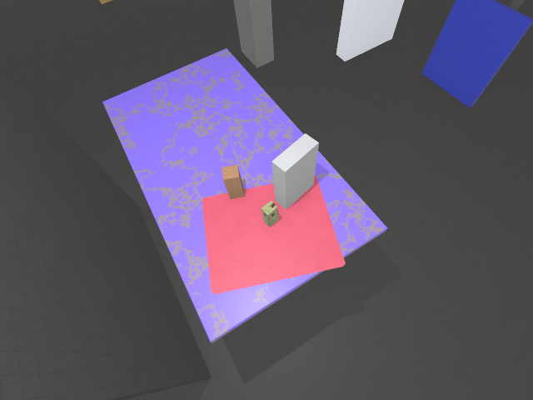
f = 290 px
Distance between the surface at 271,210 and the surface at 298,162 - 0.160 m
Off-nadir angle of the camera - 29°
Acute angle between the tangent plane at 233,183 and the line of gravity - 0°
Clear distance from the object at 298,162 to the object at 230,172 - 0.101 m
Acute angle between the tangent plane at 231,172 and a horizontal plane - 0°
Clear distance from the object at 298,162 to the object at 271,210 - 0.038 m
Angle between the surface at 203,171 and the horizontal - 0°
